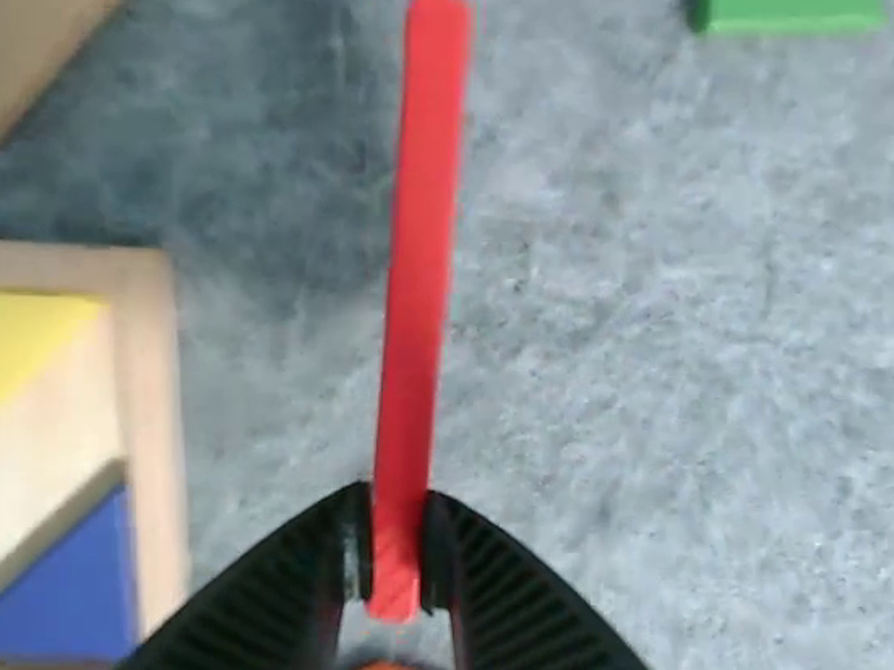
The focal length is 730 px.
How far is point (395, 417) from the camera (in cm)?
12.0
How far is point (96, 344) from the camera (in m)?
0.169
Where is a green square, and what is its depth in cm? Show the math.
Pixel: (786, 7)
Opposite edges: (682, 8), (885, 8)
Size in the image = 885 − 682 = 203 px
Physical size ≈ 4.0 cm
Depth = focal length × physical size ÷ size in the image = 730 × 4.0 ÷ 203 = 14.4 cm
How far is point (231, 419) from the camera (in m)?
0.177
